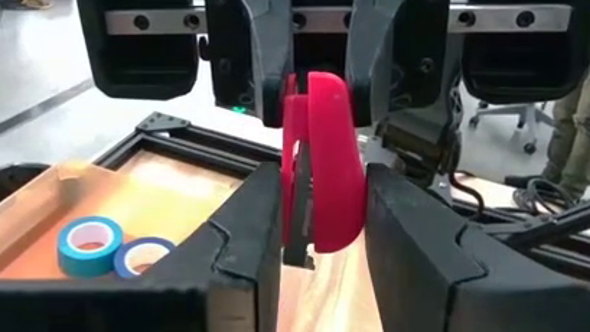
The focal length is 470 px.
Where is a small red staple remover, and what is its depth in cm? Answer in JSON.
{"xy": [325, 195], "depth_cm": 10.1}
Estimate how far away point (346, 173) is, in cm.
10.1
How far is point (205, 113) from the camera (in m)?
0.766
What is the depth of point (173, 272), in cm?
6.1
